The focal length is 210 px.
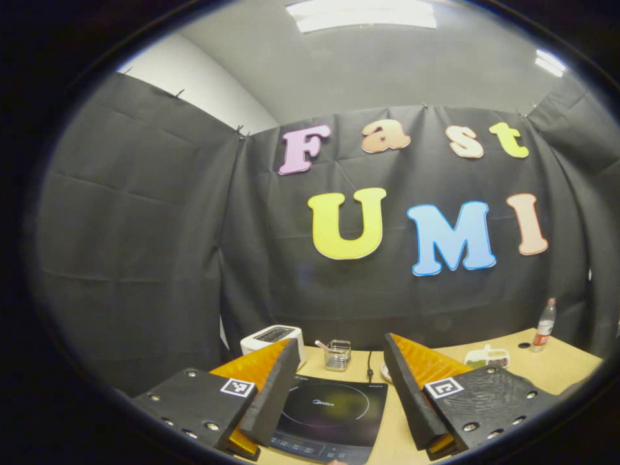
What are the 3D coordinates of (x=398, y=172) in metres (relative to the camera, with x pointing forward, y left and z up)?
(0.849, -0.396, 0.317)

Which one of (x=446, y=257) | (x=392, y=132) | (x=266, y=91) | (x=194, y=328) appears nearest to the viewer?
(x=446, y=257)

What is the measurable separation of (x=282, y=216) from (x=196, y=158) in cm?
70.4

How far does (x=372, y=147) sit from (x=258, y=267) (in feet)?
2.930

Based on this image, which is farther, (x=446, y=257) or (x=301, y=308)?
(x=301, y=308)

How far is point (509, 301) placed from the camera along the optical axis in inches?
20.33

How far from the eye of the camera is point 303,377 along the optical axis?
467 millimetres

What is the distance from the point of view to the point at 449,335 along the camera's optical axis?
60.9 centimetres

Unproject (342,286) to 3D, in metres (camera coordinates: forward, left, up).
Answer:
(0.826, -0.132, -0.256)

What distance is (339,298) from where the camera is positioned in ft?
2.694

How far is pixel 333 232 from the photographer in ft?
2.900

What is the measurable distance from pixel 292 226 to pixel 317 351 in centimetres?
65.6

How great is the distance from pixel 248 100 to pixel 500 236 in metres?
2.906

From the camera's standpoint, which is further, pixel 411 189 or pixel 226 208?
pixel 226 208

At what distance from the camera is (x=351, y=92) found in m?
1.963

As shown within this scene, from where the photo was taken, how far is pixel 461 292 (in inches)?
24.96

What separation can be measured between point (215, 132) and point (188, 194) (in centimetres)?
58.1

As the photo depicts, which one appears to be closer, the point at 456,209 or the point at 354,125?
the point at 456,209

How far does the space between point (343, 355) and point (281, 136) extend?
137.3 cm

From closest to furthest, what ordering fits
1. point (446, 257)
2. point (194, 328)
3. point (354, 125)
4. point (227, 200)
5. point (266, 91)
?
point (446, 257)
point (194, 328)
point (354, 125)
point (227, 200)
point (266, 91)

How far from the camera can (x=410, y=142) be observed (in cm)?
86.3

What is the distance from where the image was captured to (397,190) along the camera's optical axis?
83.0 centimetres

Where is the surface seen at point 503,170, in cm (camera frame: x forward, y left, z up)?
(63.3, -92.8, 36.3)
